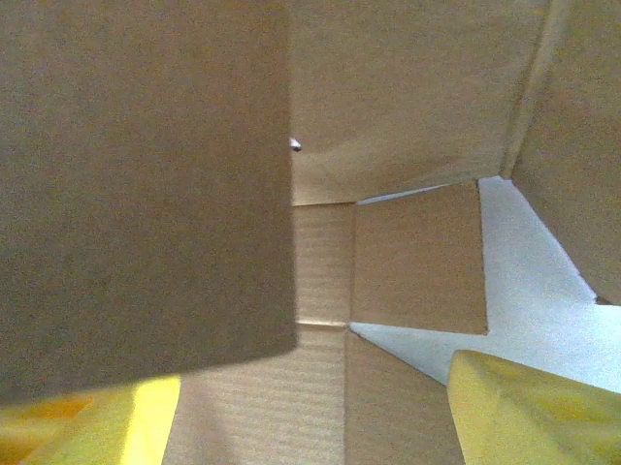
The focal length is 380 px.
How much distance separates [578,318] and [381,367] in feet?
0.214

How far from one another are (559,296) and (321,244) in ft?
0.274

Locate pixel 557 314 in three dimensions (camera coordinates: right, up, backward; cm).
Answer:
(7.9, -2.6, -12.0)

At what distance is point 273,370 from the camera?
0.154 meters

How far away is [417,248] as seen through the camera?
0.450ft

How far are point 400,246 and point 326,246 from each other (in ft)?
0.097

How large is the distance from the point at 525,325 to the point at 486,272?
0.021 meters

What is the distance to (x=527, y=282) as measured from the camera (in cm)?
12.5

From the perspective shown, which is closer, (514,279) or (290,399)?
(514,279)

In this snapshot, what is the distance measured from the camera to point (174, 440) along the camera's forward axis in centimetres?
16.7

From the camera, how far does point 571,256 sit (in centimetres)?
11.7

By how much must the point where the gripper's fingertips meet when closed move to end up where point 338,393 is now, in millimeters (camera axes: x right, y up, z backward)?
(10, -27, -49)

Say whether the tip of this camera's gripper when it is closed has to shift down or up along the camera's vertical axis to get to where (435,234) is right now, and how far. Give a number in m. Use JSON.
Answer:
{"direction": "up", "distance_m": 0.033}

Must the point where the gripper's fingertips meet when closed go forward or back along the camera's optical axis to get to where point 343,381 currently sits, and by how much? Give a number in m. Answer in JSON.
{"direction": "forward", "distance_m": 0.049}

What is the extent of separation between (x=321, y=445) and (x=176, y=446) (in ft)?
0.226

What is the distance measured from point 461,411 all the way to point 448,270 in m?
0.055

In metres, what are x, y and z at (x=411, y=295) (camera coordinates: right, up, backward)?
(0.037, -0.023, -0.137)

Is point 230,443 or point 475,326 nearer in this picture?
point 475,326

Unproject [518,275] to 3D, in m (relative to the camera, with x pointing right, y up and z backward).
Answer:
(0.070, -0.014, -0.126)

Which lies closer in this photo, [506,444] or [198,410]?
[506,444]

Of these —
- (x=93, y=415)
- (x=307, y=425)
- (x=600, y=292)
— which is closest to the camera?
(x=93, y=415)

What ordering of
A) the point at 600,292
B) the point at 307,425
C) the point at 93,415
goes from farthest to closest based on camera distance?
the point at 307,425 → the point at 600,292 → the point at 93,415

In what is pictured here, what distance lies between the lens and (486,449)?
0.250 feet

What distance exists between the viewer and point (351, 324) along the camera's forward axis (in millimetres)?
145

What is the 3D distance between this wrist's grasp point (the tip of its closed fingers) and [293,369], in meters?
0.061

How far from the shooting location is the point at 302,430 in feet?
0.479

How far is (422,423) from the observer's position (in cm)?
13.1
